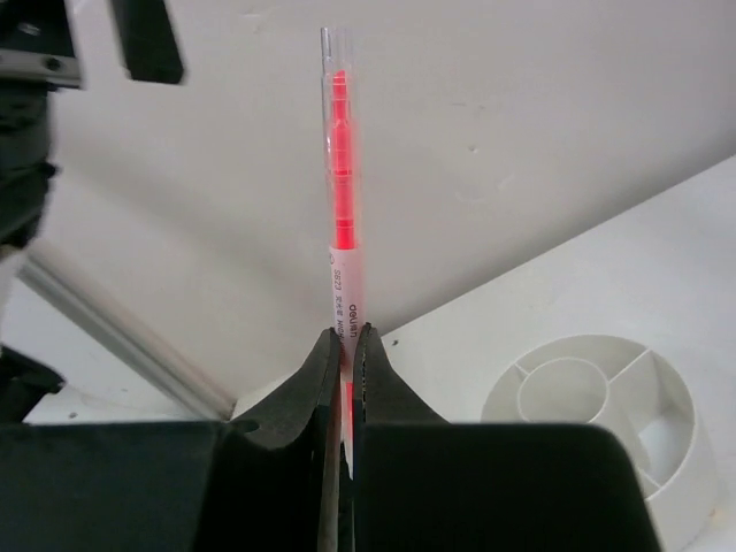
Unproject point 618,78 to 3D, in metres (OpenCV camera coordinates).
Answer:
(0.293, -0.237, 0.531)

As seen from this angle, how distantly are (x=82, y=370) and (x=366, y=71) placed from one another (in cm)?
68.9

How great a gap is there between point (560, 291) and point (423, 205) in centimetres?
20.5

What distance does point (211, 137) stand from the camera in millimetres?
554

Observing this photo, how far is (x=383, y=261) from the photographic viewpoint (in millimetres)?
656

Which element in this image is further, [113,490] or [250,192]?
[250,192]

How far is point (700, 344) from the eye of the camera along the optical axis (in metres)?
0.400

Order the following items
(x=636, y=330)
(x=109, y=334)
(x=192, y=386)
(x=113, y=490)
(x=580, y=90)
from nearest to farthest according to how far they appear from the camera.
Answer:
(x=113, y=490) → (x=636, y=330) → (x=580, y=90) → (x=109, y=334) → (x=192, y=386)

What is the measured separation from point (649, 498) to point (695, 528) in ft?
0.278

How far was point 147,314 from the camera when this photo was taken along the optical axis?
27.35 inches

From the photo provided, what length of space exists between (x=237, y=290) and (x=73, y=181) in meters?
0.253

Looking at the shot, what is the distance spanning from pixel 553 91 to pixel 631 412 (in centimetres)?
38.5

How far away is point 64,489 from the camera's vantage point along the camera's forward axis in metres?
0.031

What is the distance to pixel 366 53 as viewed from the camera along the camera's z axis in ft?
1.684

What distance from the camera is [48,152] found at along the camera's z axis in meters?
0.260

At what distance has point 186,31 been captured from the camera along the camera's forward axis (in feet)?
1.610

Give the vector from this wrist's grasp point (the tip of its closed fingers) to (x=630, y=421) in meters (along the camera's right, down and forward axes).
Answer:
(0.189, 0.081, 0.168)

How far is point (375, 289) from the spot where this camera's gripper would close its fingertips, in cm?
53.3

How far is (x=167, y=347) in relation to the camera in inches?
28.60

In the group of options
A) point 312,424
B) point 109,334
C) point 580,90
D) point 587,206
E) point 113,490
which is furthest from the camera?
point 109,334

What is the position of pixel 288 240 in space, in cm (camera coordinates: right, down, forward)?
(-11.5, -5.3, 63.6)

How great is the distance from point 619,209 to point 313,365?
0.629 m

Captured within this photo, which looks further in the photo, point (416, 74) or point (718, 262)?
point (416, 74)

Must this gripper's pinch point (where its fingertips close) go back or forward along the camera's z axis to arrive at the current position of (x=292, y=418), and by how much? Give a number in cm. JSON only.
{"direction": "back", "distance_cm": 7.2}

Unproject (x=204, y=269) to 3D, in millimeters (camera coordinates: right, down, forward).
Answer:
(-240, -14, 655)

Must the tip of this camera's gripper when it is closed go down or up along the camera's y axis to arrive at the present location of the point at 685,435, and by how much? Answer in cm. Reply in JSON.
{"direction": "down", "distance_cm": 8.9}

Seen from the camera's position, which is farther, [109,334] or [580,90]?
[109,334]
